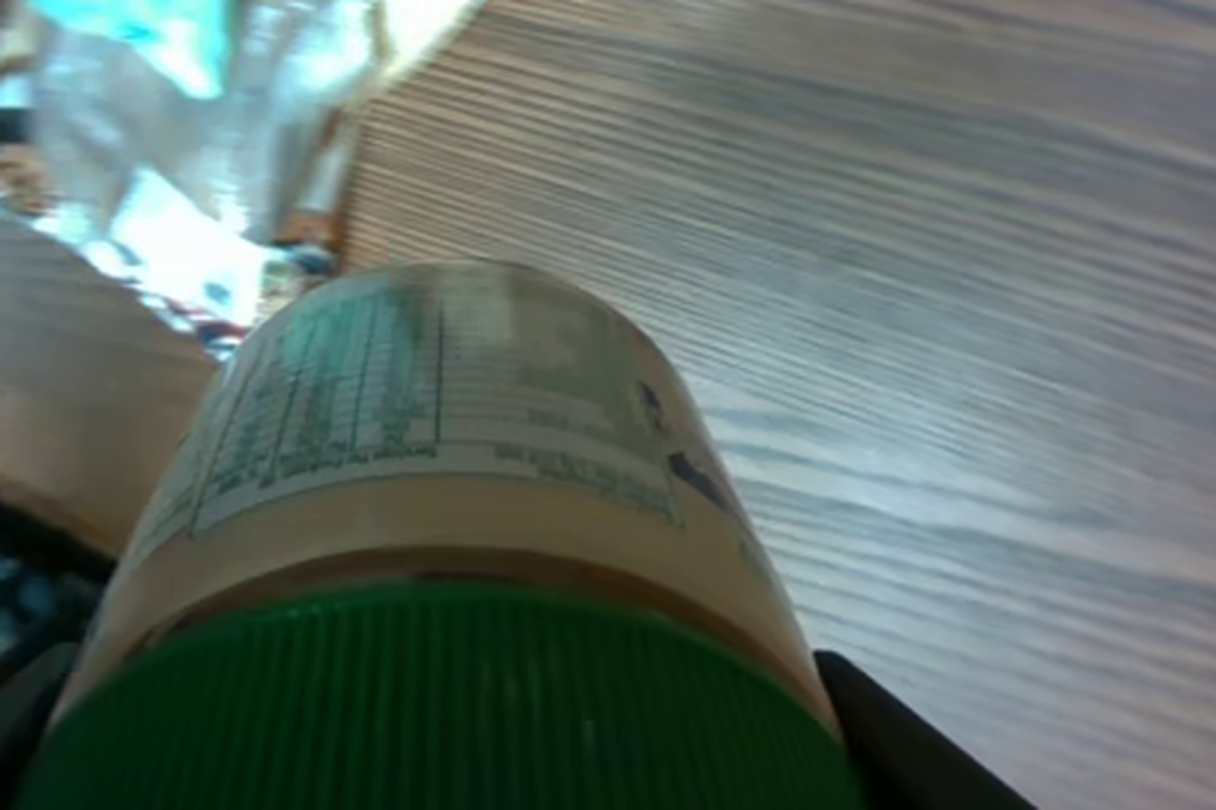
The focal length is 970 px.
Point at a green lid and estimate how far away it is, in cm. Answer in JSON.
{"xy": [419, 733], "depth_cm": 5.4}
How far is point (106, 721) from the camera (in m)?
0.06
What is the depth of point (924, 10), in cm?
20.9
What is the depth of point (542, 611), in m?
0.06
